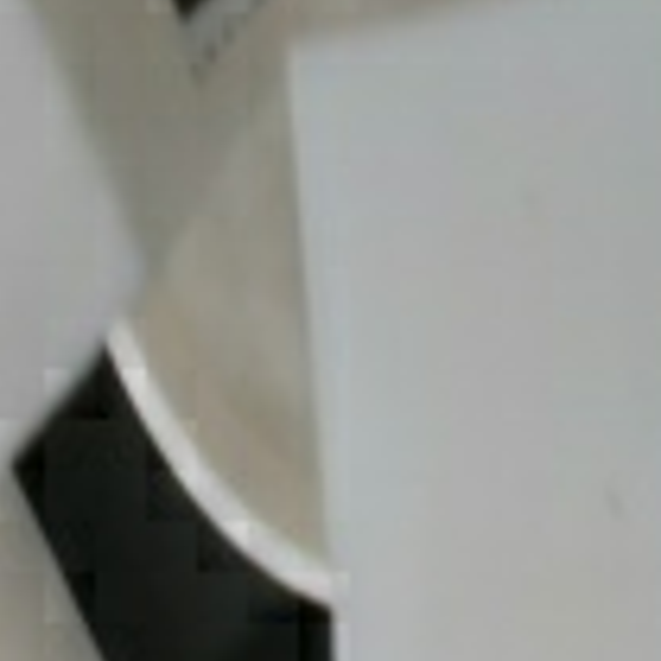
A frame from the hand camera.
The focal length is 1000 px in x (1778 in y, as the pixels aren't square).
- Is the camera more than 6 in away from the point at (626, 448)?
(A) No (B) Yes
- A
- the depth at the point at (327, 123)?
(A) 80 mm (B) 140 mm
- A
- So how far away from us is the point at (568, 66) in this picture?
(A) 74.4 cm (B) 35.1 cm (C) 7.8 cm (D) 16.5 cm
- C
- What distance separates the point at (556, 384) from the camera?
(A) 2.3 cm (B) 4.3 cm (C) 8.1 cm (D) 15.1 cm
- C
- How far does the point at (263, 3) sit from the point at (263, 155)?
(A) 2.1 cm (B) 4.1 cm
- B
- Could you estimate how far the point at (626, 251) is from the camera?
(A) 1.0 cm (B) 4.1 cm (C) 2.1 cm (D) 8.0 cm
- D
